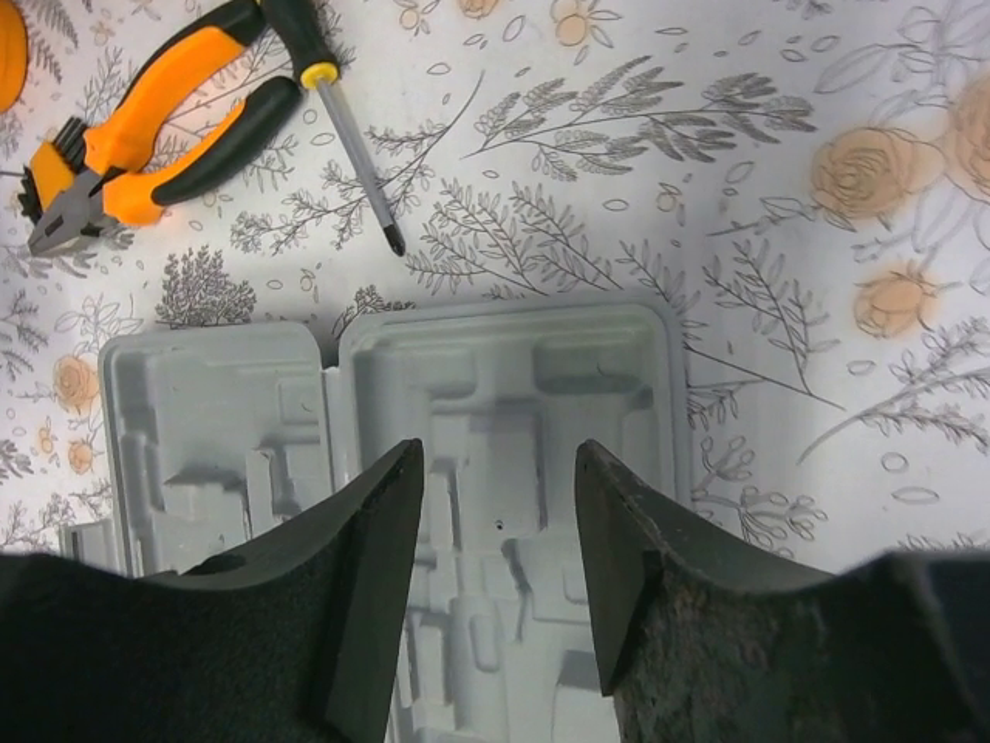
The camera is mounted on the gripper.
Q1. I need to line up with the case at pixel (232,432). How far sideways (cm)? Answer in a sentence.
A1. The side-to-side move that centers the gripper on the case is 11.7 cm to the left.

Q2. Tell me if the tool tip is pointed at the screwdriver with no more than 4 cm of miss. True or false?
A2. False.

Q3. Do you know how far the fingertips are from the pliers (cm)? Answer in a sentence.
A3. The straight-line distance between the gripper tips and the pliers is 24.5 cm.

